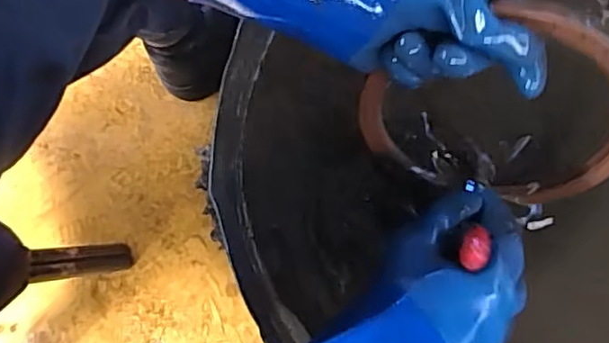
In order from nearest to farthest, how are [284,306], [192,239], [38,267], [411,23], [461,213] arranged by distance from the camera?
[411,23], [461,213], [284,306], [38,267], [192,239]

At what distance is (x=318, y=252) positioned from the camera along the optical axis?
490 mm

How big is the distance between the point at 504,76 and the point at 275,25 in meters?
0.270

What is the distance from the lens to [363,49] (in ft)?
1.163

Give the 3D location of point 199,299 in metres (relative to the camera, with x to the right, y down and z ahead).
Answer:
(-0.134, 0.164, 0.788)

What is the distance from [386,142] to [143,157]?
469 millimetres

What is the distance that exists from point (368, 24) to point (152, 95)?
545mm

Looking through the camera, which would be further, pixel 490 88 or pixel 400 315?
pixel 490 88

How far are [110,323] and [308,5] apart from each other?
59.7 centimetres

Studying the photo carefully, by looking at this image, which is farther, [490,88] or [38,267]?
[38,267]

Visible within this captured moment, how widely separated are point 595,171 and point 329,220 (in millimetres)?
209

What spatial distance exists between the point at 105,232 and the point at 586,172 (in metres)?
0.615

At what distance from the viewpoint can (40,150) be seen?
83.2 centimetres

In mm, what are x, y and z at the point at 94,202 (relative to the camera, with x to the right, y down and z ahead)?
(-280, 40, 825)

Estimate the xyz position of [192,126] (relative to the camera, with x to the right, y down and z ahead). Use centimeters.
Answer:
(-15.1, -6.2, 82.1)

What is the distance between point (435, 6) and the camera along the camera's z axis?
31.8cm

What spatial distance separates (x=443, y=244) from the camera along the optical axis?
1.212ft

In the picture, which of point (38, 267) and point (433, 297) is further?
point (38, 267)

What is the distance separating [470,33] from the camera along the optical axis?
32.3 cm

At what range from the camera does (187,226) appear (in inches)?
31.53

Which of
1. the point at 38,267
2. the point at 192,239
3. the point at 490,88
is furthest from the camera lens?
the point at 192,239

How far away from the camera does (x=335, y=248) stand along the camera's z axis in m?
0.490

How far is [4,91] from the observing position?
17.14 inches
